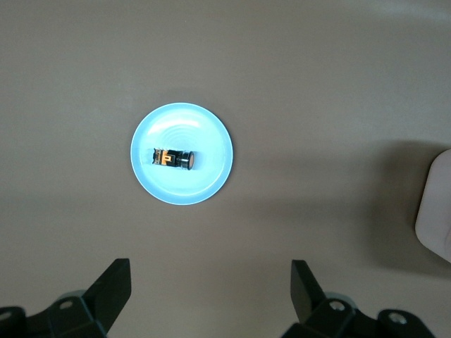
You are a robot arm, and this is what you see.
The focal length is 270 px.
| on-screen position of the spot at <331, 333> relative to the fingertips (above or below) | below |
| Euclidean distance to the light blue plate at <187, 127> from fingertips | 37.6 centimetres |
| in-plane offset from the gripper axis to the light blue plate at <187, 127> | 6.5 centimetres to the left / 11.5 centimetres up |
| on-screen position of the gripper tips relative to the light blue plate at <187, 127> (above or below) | below |
